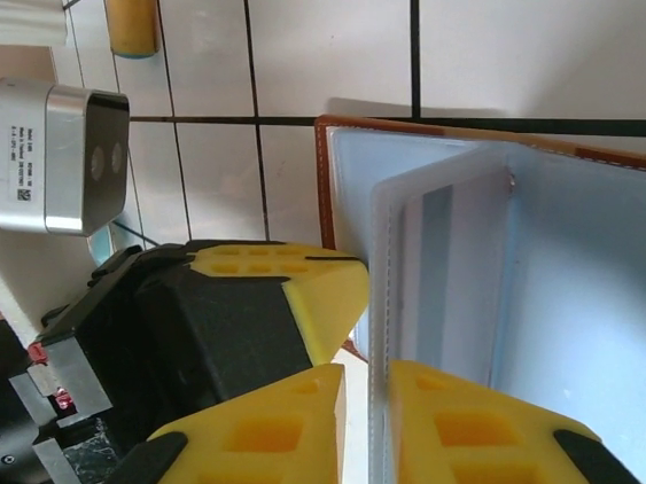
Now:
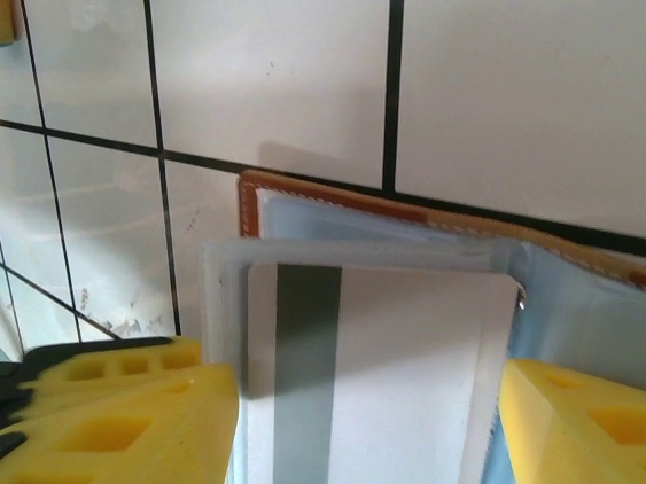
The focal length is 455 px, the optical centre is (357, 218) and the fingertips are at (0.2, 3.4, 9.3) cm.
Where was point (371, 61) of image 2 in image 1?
[397, 20]
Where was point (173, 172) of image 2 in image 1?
[265, 134]
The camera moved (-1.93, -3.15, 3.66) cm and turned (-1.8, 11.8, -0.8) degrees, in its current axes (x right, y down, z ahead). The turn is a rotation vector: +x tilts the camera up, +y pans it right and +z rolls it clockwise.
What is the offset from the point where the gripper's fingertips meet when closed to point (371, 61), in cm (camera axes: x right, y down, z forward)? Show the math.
Same point in image 1: (397, 20)
Lens distortion: small
With the camera's turn undone = (397, 20) rotated by (1.8, -11.8, 0.8) degrees = (306, 2)
Shift in x = 306 - 371 = -65 px
Pixels from centre = 306 - 357 = -51 px
Depth = (focal length * move right - pixels from centre * move ahead) / shift = (455 * (-1.93) - (-51) * 3.66) / (-65) = (-878.15 - (-186.66)) / (-65) = -691.49 / (-65) = 10.6 cm
Right of the camera = (x - centre x) * depth / focal length = (371 - 357) * 10.6 / 455 = 0.3 cm
Down from the camera = (y - centre y) * depth / focal length = (61 - 218) * 10.6 / 455 = -3.7 cm
From the fingertips = (right, down, depth) - fingertips = (0.3, -3.7, 10.6) - (0.2, 3.4, 9.3) = (0.1, -7.1, 1.3) cm
Is that point where the fingertips would close? no
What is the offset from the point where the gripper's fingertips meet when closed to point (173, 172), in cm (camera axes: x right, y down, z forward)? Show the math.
Same point in image 1: (265, 134)
Lens distortion: small
With the camera's turn undone = (265, 134) rotated by (1.8, -11.8, 0.8) degrees = (162, 111)
Shift in y = 111 - 172 = -61 px
Pixels from centre = 111 - 218 = -107 px
Depth = (focal length * move down - pixels from centre * move ahead) / shift = (455 * (-3.15) - (-107) * 3.66) / (-61) = (-1433.25 - (-391.62)) / (-61) = -1041.63 / (-61) = 17.1 cm
Right of the camera = (x - centre x) * depth / focal length = (173 - 357) * 17.1 / 455 = -6.9 cm
Down from the camera = (y - centre y) * depth / focal length = (172 - 218) * 17.1 / 455 = -1.7 cm
From the fingertips = (right, down, depth) - fingertips = (-6.9, -1.7, 17.1) - (0.2, 3.4, 9.3) = (-7.1, -5.1, 7.8) cm
Is that point where the fingertips would close? no
